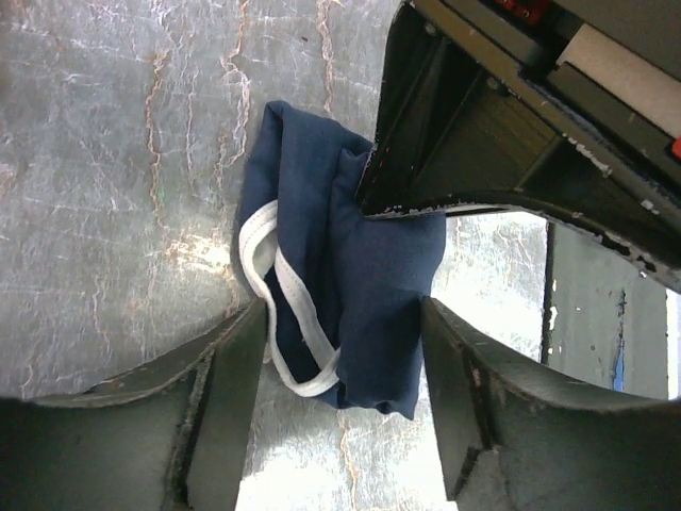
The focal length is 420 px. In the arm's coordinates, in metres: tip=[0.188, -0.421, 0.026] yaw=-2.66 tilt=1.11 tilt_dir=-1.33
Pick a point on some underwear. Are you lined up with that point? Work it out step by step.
Underwear: at (367, 267)
Spot straight below the gripper: (341, 309)
Gap right in the image ≈ 0.006 m
Gap up in the image ≈ 0.014 m
Image right, in the arm's axes = (cos(yaw), sin(yaw)) = (cos(-2.66), sin(-2.66)) = (-0.886, -0.463)
Image up, in the arm's axes = (-sin(yaw), cos(yaw)) = (0.463, -0.886)
Move = gap right × image right + gap up × image up = 0.006 × (-0.886, -0.463) + 0.014 × (0.463, -0.886) = (0.001, -0.015) m
Goal = tip + move = (0.188, -0.421) + (0.001, -0.015) = (0.189, -0.436) m
Length of the move = √(0.001² + (-0.015)²) = 0.015 m
Lined up (within 0.02 m)? 0.015 < 0.02, so yes
